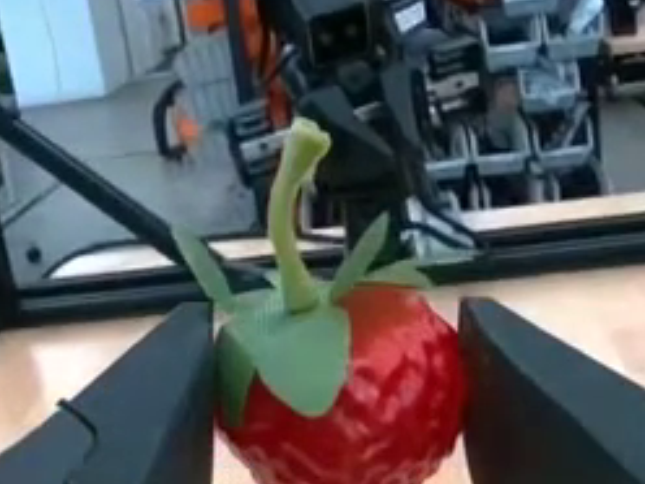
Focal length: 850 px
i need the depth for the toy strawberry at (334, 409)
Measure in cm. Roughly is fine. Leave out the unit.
9

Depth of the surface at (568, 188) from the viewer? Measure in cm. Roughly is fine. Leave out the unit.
233

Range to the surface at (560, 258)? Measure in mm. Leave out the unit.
735

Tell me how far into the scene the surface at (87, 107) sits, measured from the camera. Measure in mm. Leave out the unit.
4889

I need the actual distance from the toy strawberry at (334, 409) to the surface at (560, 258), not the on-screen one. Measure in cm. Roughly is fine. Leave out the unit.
67

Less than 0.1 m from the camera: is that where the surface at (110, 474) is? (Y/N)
Y

